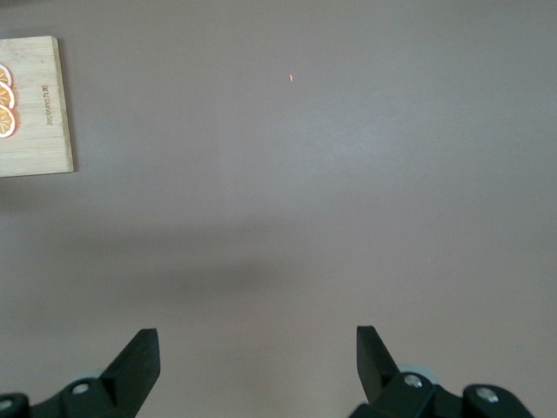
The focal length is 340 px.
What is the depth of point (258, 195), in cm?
62.6
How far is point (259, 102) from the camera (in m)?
0.61
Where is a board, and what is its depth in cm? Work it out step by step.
Pixel: (36, 145)
Edge pixels: (27, 38), (36, 173)
Size in the image = √((36 − 27)² + (173 − 38)²) = 135 px
True size ≈ 23.7 cm
Depth = focal length × true size ÷ size in the image = 340 × 23.7 ÷ 135 = 59.7 cm
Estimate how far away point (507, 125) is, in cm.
59.5
